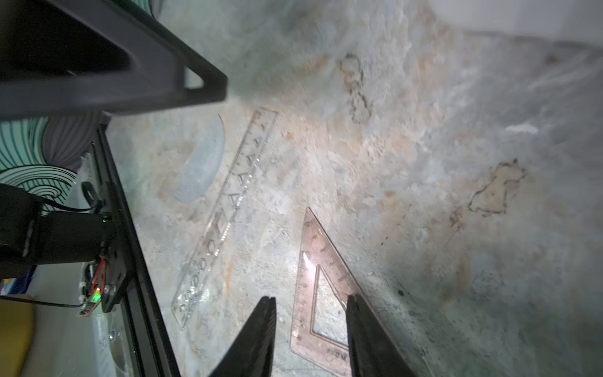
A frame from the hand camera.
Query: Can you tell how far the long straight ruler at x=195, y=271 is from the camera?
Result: Around 203 mm.
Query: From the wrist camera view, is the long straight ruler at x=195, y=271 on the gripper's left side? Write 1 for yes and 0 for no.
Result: 1
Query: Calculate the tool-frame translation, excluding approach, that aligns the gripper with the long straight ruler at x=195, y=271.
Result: Left: 108 mm; down: 72 mm.
